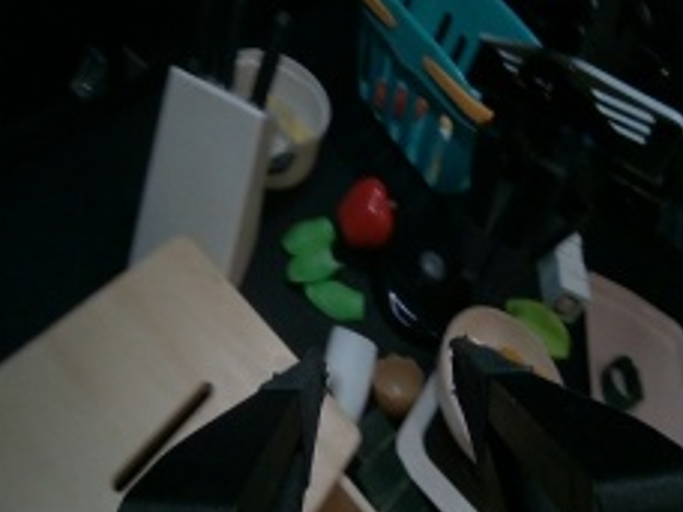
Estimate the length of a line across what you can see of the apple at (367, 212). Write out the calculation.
Physical size: about 5.5 cm
Edges: (337, 212), (393, 212)
Apparent size = 393 - 337 = 56 px
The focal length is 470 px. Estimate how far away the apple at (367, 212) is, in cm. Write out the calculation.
Distance from the camera = focal length * physical size / apparent size = 470 * 5.5 / 56 = 46.2 cm
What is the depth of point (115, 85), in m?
0.479
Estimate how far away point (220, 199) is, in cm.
34.2
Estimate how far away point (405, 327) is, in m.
0.439
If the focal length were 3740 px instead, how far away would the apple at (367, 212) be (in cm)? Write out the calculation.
Distance from the camera = focal length * physical size / apparent size = 3740 * 5.5 / 56 = 367.3 cm
